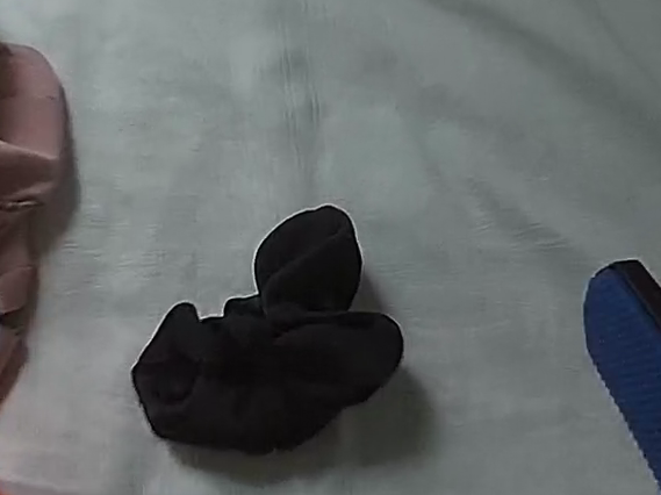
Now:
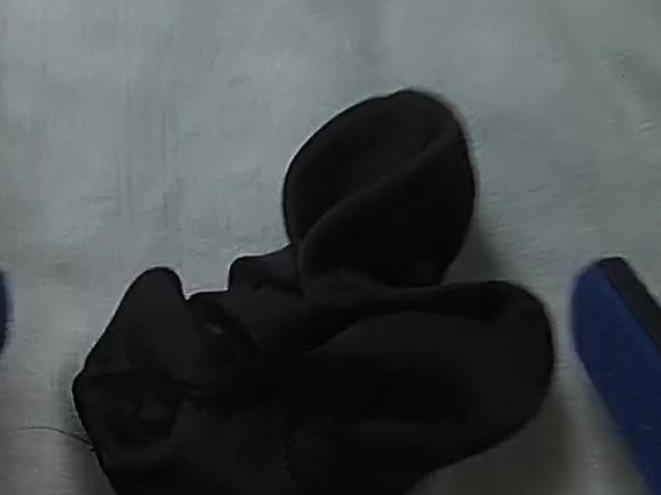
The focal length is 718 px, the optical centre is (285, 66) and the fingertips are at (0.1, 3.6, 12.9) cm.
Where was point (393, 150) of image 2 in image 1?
[313, 238]
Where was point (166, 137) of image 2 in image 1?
[187, 228]
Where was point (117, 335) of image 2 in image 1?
[160, 341]
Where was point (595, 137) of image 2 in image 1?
[447, 233]
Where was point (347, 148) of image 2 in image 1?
[290, 237]
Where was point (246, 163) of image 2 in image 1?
[236, 244]
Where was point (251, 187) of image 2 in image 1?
[239, 258]
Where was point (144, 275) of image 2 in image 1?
[175, 308]
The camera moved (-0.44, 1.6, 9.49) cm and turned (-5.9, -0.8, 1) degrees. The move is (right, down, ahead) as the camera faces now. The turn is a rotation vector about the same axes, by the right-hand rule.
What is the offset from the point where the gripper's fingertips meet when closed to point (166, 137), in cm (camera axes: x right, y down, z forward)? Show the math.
Match in image 1: (187, 228)
Lens distortion: small
Without the rotation = (187, 228) rotated by (5.9, 0.8, -1) degrees = (201, 153)
Parallax in x = 201 - 166 = 35 px
Pixels from centre = 201 - 285 = -84 px
Depth = (focal length * move right - pixels from centre * move ahead) / parallax = (718 * (-0.44) - (-84) * 9.49) / 35 = (-315.92 - (-797.16)) / 35 = 481.24 / 35 = 13.7 cm
Right of the camera = (x - centre x) * depth / focal length = (166 - 285) * 13.7 / 718 = -2.3 cm
Down from the camera = (y - centre y) * depth / focal length = (137 - 66) * 13.7 / 718 = 1.4 cm
From the fingertips = (right, down, depth) - fingertips = (-2.3, 1.4, 13.7) - (0.1, 3.6, 12.9) = (-2.4, -2.2, 0.8) cm
Between the fingers? no
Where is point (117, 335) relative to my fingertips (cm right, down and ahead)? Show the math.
Match in image 1: (160, 341)
Lens distortion: too large to triangulate
Estimated depth ~ 11.2 cm
Right of the camera ~ -2.8 cm
Down from the camera ~ 4.5 cm
From the fingertips = (right, down, depth) - fingertips = (-2.8, 4.5, 11.2) - (0.1, 3.6, 12.9) = (-2.9, 0.9, -1.7) cm
Between the fingers? maybe
